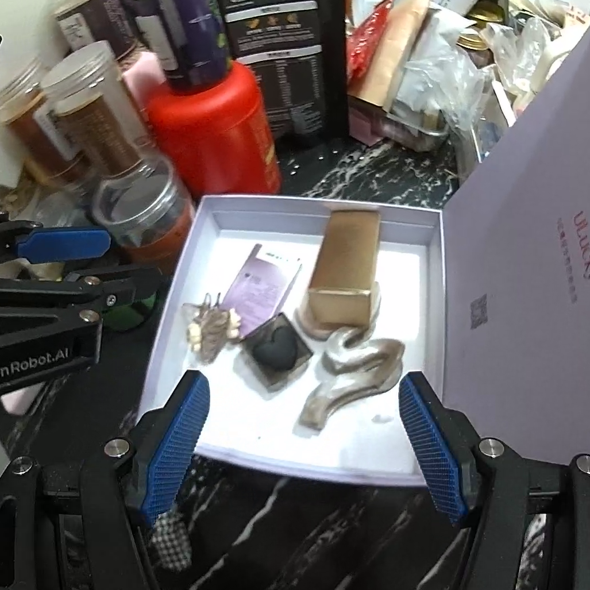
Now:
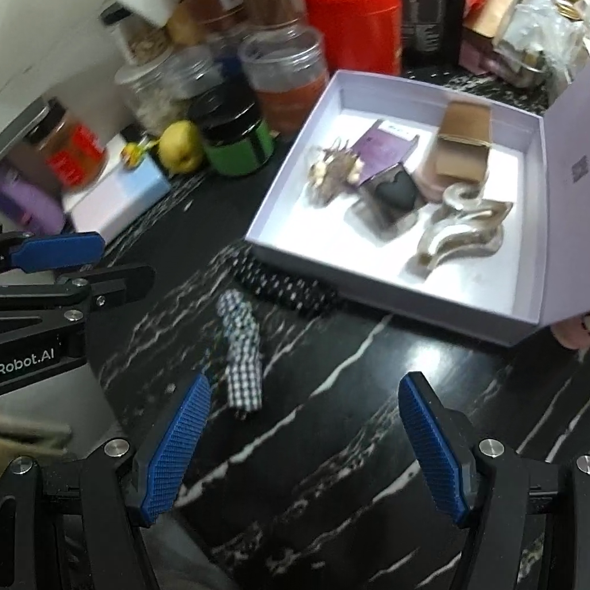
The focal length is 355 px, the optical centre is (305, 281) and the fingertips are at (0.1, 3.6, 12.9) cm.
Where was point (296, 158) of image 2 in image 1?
[173, 316]
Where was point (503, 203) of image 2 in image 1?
[395, 342]
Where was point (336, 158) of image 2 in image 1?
[210, 318]
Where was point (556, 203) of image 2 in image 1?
[452, 347]
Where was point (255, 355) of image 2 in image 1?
[176, 516]
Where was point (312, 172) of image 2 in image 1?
[188, 337]
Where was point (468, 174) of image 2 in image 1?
[352, 318]
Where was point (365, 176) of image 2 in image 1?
[243, 331]
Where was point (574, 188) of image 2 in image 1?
[472, 334]
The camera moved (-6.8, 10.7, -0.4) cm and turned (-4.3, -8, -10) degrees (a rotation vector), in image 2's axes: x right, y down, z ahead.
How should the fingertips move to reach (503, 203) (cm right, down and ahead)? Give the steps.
In image 1: (395, 342)
Lens distortion: too large to triangulate
Estimated depth ≈ 25.7 cm
Right of the camera ≈ 16.5 cm
Down from the camera ≈ -6.5 cm
From the fingertips = (right, down, depth) - fingertips = (16.5, -6.5, 25.7) - (0.1, 3.6, 12.9) = (16.4, -10.1, 12.8) cm
Would the fingertips close on that exact spot? no
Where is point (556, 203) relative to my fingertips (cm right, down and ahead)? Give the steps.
In image 1: (452, 347)
Lens distortion: too large to triangulate
Estimated depth ≈ 21.7 cm
Right of the camera ≈ 19.2 cm
Down from the camera ≈ -5.9 cm
From the fingertips = (right, down, depth) - fingertips = (19.2, -5.9, 21.7) - (0.1, 3.6, 12.9) = (19.1, -9.5, 8.8) cm
Would the fingertips close on that exact spot? no
